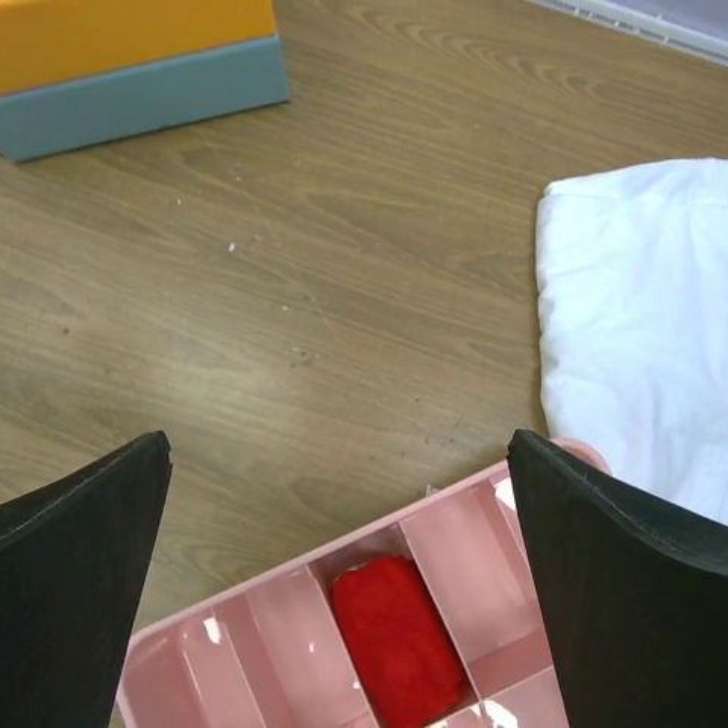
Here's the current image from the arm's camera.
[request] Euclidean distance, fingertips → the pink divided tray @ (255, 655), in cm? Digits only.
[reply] 30.4
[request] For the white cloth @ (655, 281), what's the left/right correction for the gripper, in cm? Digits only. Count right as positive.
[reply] +21.7
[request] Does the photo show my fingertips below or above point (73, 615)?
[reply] above
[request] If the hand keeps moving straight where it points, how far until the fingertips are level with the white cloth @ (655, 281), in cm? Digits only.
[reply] 23.5
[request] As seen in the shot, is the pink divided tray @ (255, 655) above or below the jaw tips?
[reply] below
